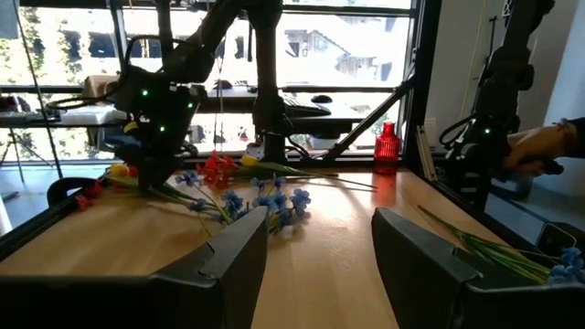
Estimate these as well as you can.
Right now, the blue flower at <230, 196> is 442 millimeters from the gripper tips.
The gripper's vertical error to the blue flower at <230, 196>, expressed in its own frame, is 176 millimeters down.
